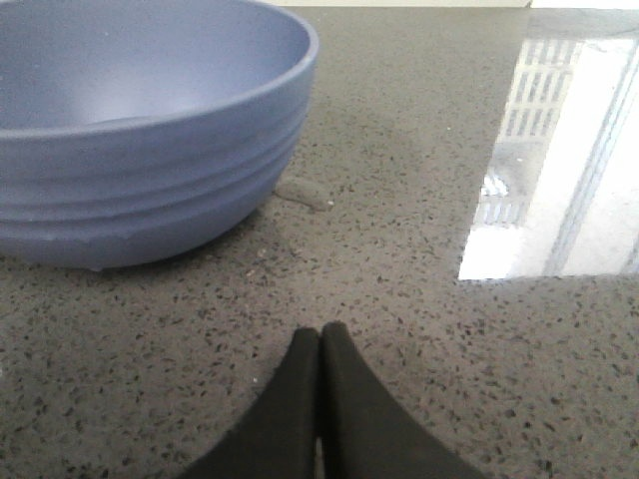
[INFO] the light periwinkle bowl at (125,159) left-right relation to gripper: left
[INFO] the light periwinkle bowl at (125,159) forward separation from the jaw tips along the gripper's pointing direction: 21 mm
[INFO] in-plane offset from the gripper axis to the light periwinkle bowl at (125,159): 49 mm to the left, 45 mm up
